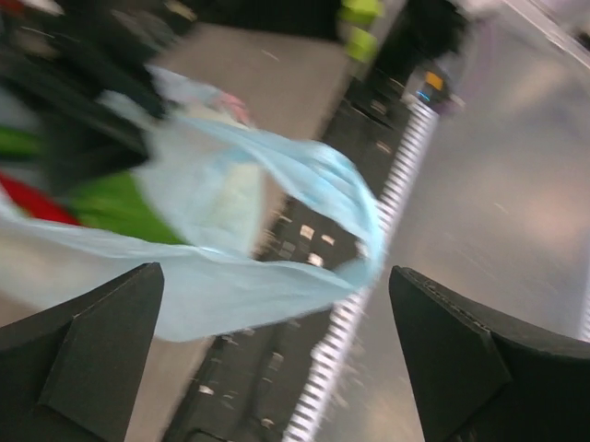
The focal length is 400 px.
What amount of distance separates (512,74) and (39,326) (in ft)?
2.418

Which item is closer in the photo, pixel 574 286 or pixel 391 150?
pixel 391 150

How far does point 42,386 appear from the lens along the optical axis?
0.073 meters

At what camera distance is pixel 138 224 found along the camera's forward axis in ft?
1.055

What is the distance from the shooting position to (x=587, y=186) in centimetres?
65.4

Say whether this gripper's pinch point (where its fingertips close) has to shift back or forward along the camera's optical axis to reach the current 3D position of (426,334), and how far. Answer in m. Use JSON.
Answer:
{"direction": "back", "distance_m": 0.036}

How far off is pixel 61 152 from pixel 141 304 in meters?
0.141

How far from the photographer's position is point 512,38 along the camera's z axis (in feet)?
2.175

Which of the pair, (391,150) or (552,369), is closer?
(552,369)

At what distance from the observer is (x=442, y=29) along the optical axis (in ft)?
1.415

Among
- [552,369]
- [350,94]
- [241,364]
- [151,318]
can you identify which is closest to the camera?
[552,369]

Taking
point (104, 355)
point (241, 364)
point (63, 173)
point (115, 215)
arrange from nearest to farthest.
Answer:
point (104, 355), point (63, 173), point (115, 215), point (241, 364)

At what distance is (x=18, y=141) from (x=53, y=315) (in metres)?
0.335

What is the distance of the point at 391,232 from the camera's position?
1.636 ft

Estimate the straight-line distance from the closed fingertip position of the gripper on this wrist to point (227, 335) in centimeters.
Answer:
27.6

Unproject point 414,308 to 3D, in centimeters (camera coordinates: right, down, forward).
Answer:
(3.6, 2.7, 12.2)

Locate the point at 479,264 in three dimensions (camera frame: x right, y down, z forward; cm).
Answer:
(24.7, 5.9, 53.9)

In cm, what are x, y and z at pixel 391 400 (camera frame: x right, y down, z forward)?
(10.9, 20.3, 45.2)

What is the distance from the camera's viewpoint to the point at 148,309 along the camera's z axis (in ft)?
0.435

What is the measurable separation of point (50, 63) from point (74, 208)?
0.180 m

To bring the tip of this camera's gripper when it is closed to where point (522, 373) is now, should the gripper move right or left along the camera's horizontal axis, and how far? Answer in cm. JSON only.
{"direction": "right", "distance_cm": 4.7}

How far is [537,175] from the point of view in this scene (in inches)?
24.30

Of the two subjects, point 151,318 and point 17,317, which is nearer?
point 151,318

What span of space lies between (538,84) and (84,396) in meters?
0.777

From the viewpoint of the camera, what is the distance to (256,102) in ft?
1.538

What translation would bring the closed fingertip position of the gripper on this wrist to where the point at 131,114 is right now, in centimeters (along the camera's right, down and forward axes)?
(-8.4, -7.9, 7.2)

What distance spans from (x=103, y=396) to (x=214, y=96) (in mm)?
301
